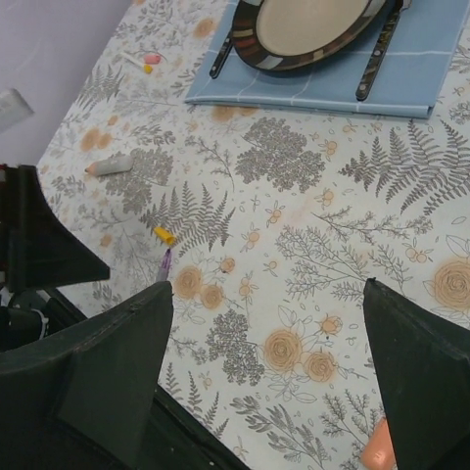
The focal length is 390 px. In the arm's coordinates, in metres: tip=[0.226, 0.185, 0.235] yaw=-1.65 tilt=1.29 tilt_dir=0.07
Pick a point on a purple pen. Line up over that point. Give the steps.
Purple pen: at (164, 271)
Where the gripper would land: (389, 346)
Gap right in the image ≈ -0.264 m
Gap up in the image ≈ 0.104 m
Image right, in the arm's axes = (cos(yaw), sin(yaw)) = (cos(-1.65), sin(-1.65)) = (-0.079, -0.997)
Image up, in the arm's axes = (-sin(yaw), cos(yaw)) = (0.997, -0.079)
Move = gap right × image right + gap up × image up = -0.264 × (-0.079, -0.997) + 0.104 × (0.997, -0.079) = (0.125, 0.255) m
Target = tip + move = (0.226, 0.185) + (0.125, 0.255) = (0.351, 0.440) m
Length of the move = √(0.125² + 0.255²) = 0.284 m
Already lined up (within 0.02 m)? 0.284 ≥ 0.02, so no
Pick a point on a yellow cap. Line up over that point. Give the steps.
Yellow cap: at (165, 235)
Where the gripper would land: (389, 346)
Gap right in the image ≈ -0.260 m
Gap up in the image ≈ 0.150 m
Image right, in the arm's axes = (cos(yaw), sin(yaw)) = (cos(-1.65), sin(-1.65)) = (-0.079, -0.997)
Image up, in the arm's axes = (-sin(yaw), cos(yaw)) = (0.997, -0.079)
Move = gap right × image right + gap up × image up = -0.260 × (-0.079, -0.997) + 0.150 × (0.997, -0.079) = (0.170, 0.247) m
Target = tip + move = (0.226, 0.185) + (0.170, 0.247) = (0.396, 0.432) m
Length of the move = √(0.170² + 0.247²) = 0.300 m
Already lined up (within 0.02 m)? 0.300 ≥ 0.02, so no
